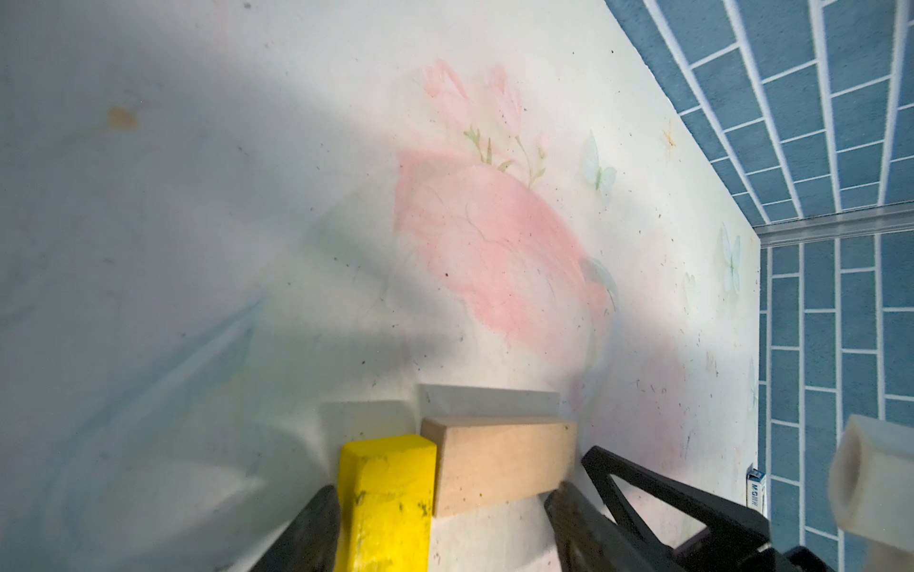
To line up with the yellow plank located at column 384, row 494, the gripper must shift left.
